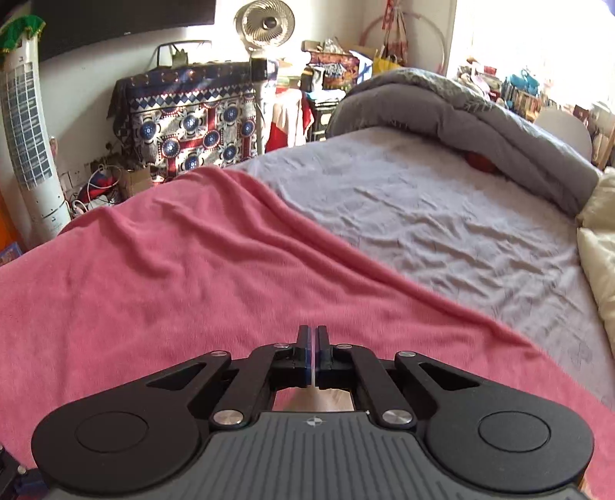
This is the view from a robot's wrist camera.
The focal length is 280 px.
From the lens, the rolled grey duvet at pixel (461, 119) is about 59.6 centimetres away.
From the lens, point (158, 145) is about 100.7 centimetres away.
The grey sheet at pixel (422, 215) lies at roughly 38.3 centimetres from the camera.
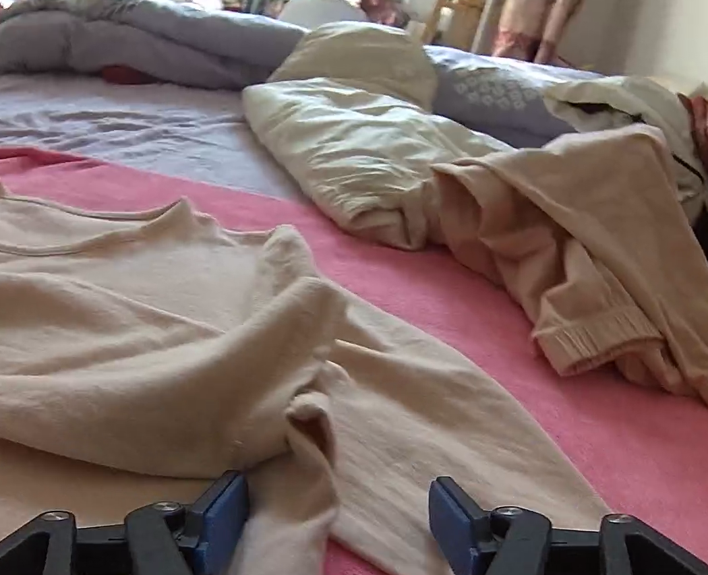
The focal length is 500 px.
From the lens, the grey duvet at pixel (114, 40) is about 80.6 centimetres away.
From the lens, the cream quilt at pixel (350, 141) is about 48.7 centimetres away.
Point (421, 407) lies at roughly 21.3 centimetres from the camera.
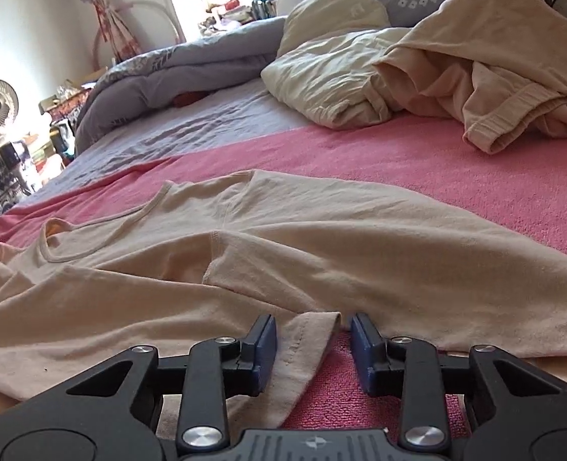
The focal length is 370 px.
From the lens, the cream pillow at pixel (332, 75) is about 48.1 centimetres away.
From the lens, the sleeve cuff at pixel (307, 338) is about 13.5 centimetres away.
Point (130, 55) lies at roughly 228.4 centimetres from the camera.
